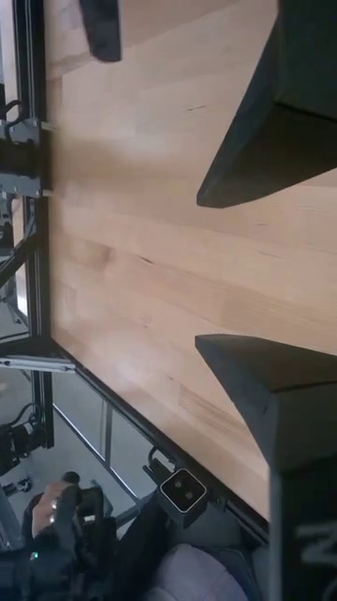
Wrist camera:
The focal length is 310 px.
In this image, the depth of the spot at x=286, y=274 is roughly 265 mm.
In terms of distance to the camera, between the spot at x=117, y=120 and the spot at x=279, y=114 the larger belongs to the spot at x=117, y=120.
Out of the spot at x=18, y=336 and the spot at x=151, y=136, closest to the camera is the spot at x=151, y=136.
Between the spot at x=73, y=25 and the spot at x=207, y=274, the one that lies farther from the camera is the spot at x=73, y=25.
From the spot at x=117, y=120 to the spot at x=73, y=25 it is 171 mm.
